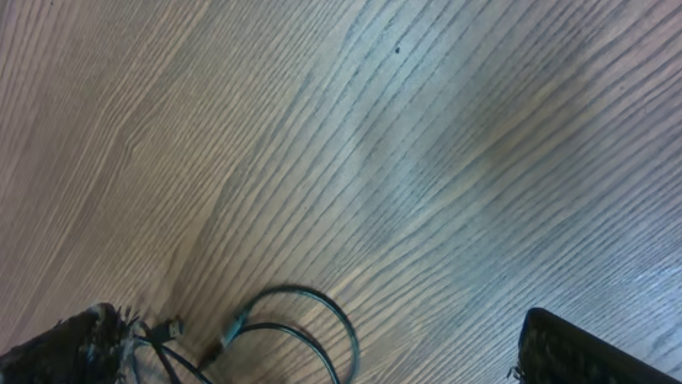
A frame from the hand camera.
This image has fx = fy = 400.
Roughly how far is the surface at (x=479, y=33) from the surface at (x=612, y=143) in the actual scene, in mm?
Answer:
104
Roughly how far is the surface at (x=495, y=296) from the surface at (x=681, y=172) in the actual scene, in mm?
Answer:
133
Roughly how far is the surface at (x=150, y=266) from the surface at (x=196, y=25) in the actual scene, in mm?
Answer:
216
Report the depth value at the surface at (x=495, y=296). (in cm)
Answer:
28.6
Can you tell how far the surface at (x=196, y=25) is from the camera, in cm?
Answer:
29.2
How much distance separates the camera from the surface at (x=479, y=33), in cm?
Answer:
24.7
